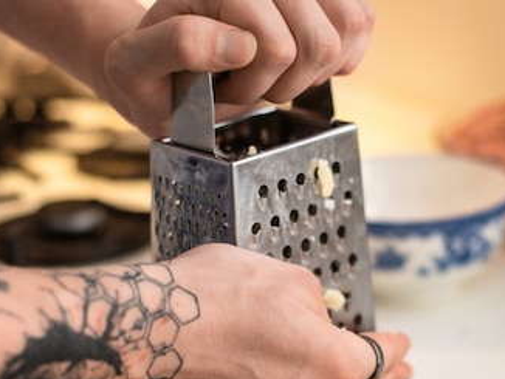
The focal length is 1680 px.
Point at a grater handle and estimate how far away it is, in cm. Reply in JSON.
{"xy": [205, 101], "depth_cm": 85.7}
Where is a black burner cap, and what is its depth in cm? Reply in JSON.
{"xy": [68, 234], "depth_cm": 124.7}
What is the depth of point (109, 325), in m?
0.790
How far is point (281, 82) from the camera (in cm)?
88.6
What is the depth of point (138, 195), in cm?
138.2
